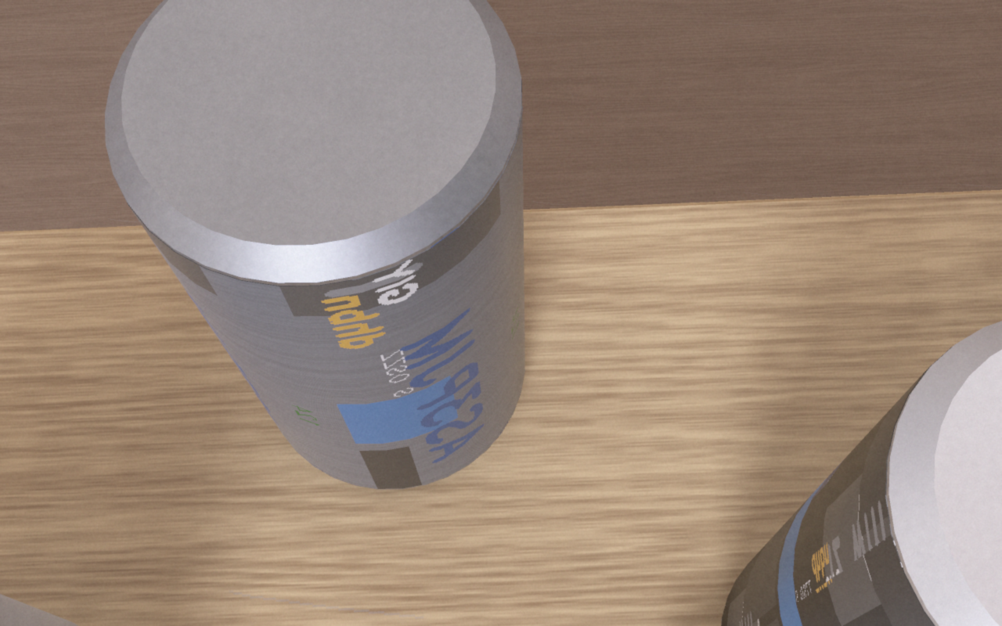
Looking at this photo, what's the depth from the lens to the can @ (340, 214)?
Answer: 156 millimeters.
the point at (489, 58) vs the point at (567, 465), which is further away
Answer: The point at (567, 465).
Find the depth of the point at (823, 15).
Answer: 1124 millimeters.
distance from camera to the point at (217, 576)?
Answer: 256 millimeters.
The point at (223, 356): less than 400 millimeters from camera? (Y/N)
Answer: Y.
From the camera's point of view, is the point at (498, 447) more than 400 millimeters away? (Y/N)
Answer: N.
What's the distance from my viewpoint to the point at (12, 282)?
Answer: 290 millimeters.
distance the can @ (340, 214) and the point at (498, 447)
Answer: 124 millimeters.
